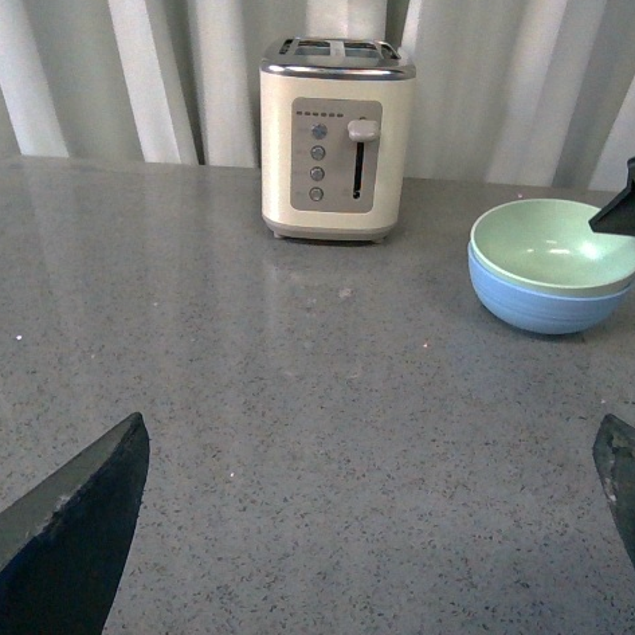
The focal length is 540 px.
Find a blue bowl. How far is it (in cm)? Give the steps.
Position in the image: (533, 312)
Edges: (472, 281), (610, 313)
Span in the image = √((610 − 472)² + (313 − 281)²) = 142 px
Actual span ≈ 10.8 cm
Distance = focal length × actual span ÷ span in the image = 540 × 10.8 ÷ 142 = 41.1 cm
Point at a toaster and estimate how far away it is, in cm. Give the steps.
Position in the image: (336, 97)
Edges: (262, 135), (405, 142)
Span in the image = √((405 − 262)² + (142 − 135)²) = 143 px
Actual span ≈ 14.0 cm
Distance = focal length × actual span ÷ span in the image = 540 × 14.0 ÷ 143 = 52.9 cm
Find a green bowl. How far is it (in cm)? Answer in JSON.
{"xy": [536, 242], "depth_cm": 50.4}
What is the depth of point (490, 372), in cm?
40.5
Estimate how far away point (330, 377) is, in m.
0.395
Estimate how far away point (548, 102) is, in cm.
70.9
